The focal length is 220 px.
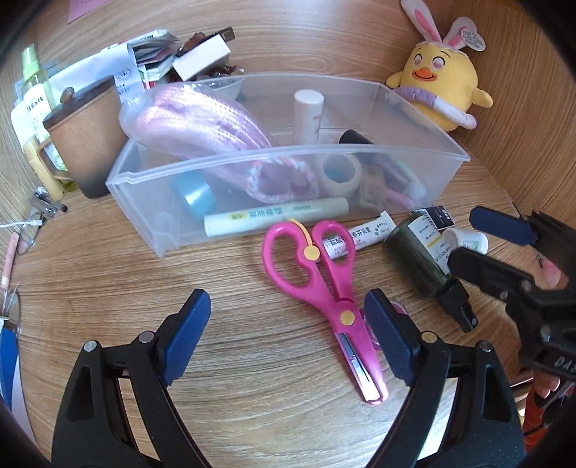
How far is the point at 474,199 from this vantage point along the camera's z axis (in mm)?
217

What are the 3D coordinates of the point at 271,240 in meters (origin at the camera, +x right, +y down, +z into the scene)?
(-0.010, 0.004, 0.135)

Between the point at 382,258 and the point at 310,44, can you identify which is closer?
the point at 382,258

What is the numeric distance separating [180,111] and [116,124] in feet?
0.486

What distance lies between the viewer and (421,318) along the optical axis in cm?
13.2

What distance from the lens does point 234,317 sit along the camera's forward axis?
0.129 m

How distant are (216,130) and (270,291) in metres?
0.101

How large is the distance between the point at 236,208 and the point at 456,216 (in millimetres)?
228

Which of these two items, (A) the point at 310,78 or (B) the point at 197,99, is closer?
(B) the point at 197,99

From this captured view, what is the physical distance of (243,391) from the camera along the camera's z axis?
0.102 metres

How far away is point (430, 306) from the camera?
5.40 inches

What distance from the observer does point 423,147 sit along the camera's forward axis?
0.602ft

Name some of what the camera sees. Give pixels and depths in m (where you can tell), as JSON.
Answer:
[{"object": "small white jar", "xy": [468, 241], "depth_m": 0.141}, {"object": "brown lidded cup", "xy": [79, 144]}, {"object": "dark green spray bottle", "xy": [417, 259], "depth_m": 0.124}, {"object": "white tube", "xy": [363, 235], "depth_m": 0.156}, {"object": "clear plastic bin", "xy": [223, 169]}]

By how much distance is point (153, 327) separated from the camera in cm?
11.7

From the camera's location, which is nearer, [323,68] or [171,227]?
[171,227]

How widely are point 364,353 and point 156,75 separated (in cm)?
32.7

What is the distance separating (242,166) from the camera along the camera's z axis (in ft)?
0.345

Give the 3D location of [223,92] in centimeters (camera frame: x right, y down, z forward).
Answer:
(-6.9, -15.0, 19.4)
